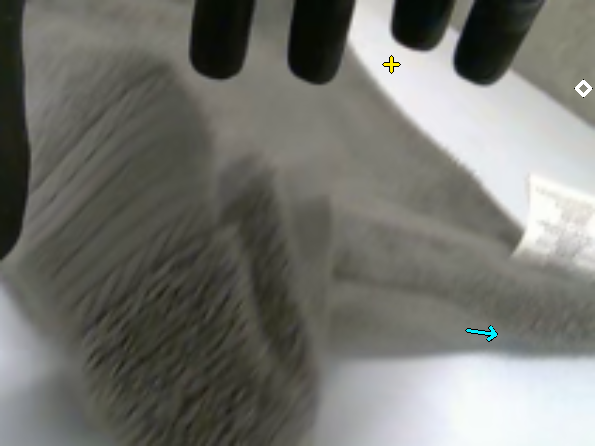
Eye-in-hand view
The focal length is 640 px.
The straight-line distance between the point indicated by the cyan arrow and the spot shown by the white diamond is 41 centimeters.
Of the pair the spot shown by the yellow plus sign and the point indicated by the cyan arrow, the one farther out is the spot shown by the yellow plus sign.
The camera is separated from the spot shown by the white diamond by 69 centimeters.
